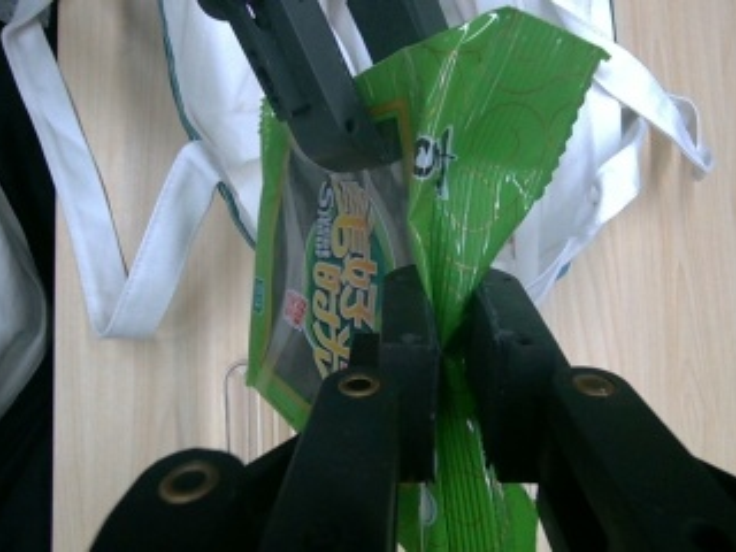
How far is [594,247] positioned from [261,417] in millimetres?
260

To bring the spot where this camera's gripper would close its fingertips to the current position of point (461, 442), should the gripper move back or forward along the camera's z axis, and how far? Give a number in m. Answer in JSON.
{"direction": "back", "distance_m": 0.027}

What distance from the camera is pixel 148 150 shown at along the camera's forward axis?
1.055ft

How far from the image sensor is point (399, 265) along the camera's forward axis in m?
0.097

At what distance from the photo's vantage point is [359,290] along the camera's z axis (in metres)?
0.116

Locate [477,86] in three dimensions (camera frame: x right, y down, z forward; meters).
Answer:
(0.017, -0.029, 0.074)

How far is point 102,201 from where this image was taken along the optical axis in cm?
31.5

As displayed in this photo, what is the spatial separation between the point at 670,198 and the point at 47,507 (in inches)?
20.42

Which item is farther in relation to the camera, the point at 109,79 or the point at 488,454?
the point at 109,79

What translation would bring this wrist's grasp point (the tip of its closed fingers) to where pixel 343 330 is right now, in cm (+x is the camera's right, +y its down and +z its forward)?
(-2.2, 0.7, 1.4)

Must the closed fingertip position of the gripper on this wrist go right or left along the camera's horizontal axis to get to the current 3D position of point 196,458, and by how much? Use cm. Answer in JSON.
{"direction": "left", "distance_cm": 3.6}

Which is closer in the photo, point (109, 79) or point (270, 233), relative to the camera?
point (270, 233)

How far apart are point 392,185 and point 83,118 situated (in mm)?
297

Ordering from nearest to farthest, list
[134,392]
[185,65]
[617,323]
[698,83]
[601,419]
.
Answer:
1. [601,419]
2. [185,65]
3. [134,392]
4. [617,323]
5. [698,83]

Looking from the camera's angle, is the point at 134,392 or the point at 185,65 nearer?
the point at 185,65

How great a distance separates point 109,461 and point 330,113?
0.288 m

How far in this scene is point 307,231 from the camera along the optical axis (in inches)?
5.97

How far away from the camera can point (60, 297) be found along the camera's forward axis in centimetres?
31.2

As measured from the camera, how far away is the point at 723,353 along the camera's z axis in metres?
0.364

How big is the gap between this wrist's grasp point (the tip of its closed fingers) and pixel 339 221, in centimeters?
3.4

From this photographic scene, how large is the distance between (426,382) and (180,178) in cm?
20.3

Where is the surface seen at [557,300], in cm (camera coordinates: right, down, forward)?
(13.6, 1.7, 35.0)

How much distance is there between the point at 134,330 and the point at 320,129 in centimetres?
21.4

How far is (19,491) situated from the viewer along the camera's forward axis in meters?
0.378

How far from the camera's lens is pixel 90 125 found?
0.319m

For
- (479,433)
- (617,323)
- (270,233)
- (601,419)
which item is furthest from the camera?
(617,323)

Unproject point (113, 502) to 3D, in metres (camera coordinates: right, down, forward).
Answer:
(-0.150, 0.134, 0.305)
